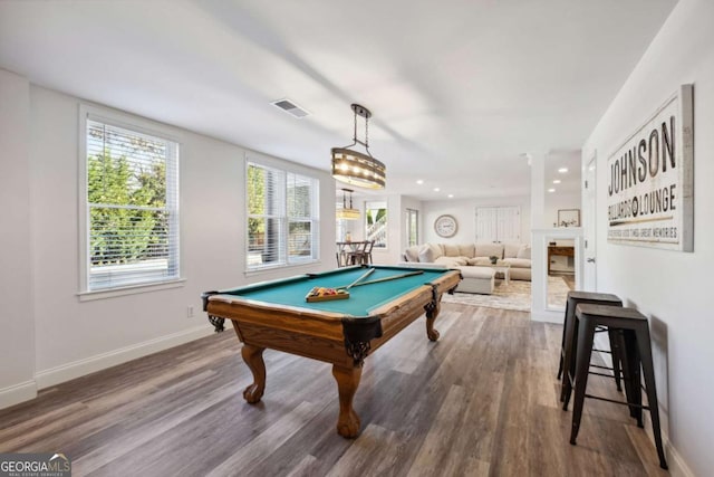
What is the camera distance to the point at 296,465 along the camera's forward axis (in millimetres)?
1675

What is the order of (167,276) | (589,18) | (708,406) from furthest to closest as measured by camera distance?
(167,276)
(589,18)
(708,406)

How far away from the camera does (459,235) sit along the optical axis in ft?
35.5

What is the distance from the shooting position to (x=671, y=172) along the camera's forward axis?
1.61 m

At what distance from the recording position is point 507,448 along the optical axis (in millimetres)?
1801

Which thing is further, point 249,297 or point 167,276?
point 167,276

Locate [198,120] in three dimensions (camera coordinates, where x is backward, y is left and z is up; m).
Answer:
(-3.23, 1.66, 1.24)

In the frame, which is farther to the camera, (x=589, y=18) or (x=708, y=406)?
(x=589, y=18)

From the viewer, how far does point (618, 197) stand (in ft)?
8.07

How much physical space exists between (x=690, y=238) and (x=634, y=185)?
2.70 feet

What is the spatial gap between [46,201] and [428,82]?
327 centimetres

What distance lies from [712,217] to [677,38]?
1.05 meters

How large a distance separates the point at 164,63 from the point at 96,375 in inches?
106

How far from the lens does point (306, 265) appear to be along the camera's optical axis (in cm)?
536

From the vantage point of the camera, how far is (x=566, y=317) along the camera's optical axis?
101 inches

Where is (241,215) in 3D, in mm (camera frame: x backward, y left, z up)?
(-4254, 1591, 323)

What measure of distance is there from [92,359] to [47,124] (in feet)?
6.76

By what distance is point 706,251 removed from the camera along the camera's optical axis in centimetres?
134

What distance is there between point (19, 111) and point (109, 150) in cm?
66

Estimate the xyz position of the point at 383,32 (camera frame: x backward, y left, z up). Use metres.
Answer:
(-1.83, -0.16, 1.22)

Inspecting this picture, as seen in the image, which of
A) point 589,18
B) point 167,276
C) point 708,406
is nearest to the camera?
point 708,406

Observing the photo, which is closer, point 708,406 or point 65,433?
point 708,406

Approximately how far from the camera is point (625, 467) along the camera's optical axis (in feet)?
5.40
